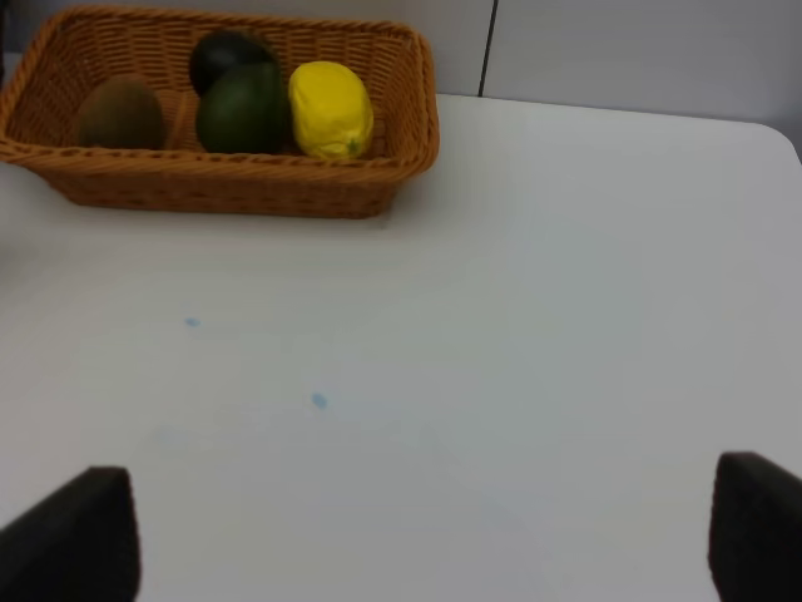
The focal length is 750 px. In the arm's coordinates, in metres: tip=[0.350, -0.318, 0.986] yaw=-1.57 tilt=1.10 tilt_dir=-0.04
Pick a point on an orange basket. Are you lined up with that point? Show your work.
Orange basket: at (226, 190)
Where the gripper would land if lowered straight down: below the picture
Offset right in the picture ≈ -0.103 m
Offset up in the picture ≈ 0.347 m
Picture right, in the arm's axes = (cos(yaw), sin(yaw)) = (cos(-1.57), sin(-1.57)) = (0.001, -1.000)
Picture up, in the arm's axes = (-sin(yaw), cos(yaw)) = (1.000, 0.001)
Move = offset right × picture right + offset up × picture up = -0.103 × (0.001, -1.000) + 0.347 × (1.000, 0.001) = (0.347, 0.103) m
Goal = tip + move = (0.350, -0.318) + (0.347, 0.103) = (0.697, -0.215) m
Length of the move = √(0.347² + 0.103²) = 0.362 m
Lined up (within 0.02 m)? 0.362 ≥ 0.02, so no
